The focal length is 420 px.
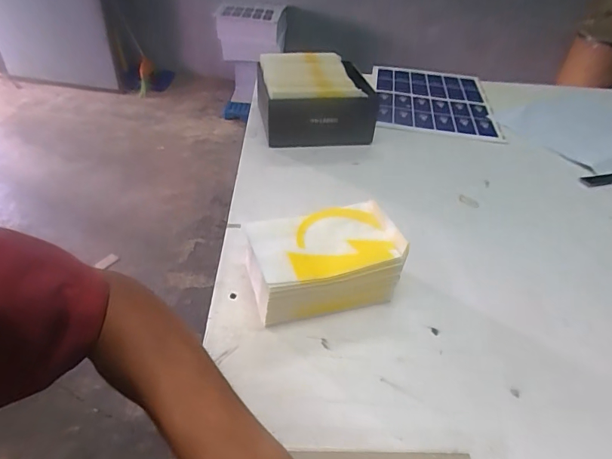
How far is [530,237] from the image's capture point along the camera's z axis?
71.1cm

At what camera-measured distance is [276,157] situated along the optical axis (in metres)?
0.883

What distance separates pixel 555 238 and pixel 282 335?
1.598 feet

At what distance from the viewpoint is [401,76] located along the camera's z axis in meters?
1.177

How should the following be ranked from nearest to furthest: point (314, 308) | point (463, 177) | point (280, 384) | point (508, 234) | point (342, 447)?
point (342, 447) → point (280, 384) → point (314, 308) → point (508, 234) → point (463, 177)

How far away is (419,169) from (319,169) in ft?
0.653

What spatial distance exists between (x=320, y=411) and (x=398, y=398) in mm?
91

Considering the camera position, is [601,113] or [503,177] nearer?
[503,177]

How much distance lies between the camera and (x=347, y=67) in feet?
3.470

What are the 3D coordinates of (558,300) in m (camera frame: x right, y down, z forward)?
(0.357, 0.101, 0.598)

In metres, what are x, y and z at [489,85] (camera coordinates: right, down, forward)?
(0.528, -0.414, 1.225)

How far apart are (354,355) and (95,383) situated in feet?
3.260

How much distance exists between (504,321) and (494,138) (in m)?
0.543

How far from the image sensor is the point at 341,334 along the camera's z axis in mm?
533

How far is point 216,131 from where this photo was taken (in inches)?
104.20

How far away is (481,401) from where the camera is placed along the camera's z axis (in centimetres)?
48.1

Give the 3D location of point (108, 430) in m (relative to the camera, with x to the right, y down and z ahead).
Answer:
(-0.532, 0.541, 1.134)

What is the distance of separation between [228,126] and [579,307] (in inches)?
90.24

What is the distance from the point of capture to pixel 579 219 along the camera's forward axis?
744 millimetres

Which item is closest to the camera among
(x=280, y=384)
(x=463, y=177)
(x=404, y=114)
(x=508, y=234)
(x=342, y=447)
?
(x=342, y=447)

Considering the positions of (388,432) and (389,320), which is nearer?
(388,432)

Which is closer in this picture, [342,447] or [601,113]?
[342,447]

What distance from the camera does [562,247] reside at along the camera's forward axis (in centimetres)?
67.9
